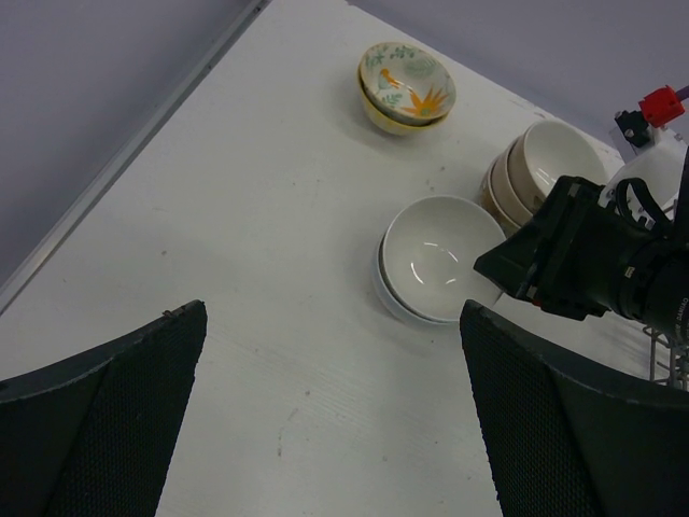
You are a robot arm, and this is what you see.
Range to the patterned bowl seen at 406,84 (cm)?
About 55.1 cm.

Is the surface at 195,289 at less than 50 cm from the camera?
Yes.

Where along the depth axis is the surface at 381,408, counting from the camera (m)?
About 0.399 m.

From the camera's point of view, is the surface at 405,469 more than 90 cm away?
No.

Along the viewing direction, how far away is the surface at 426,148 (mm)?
About 544 mm.

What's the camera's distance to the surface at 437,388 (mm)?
About 421 mm.

